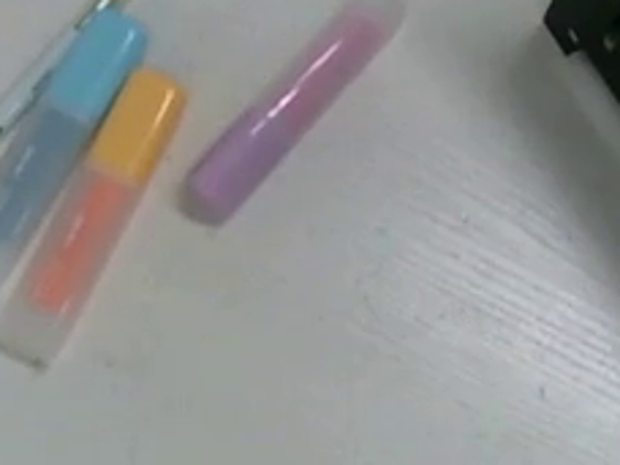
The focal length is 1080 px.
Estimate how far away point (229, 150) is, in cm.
41.9
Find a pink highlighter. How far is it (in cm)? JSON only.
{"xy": [262, 137], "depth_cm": 42.5}
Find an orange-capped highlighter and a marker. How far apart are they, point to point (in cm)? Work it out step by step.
Orange-capped highlighter: pixel (99, 199), depth: about 40.4 cm
Marker: pixel (53, 140), depth: about 40.5 cm
Gap in the image plane: about 2.9 cm
Depth gap = 40.5 - 40.4 = 0.1 cm
Straight-line distance = sqrt(gap in the image plane^2 + depth gap^2) = sqrt(2.9^2 + 0.1^2) = 2.9 cm
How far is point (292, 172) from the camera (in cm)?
43.0
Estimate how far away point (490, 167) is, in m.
0.443
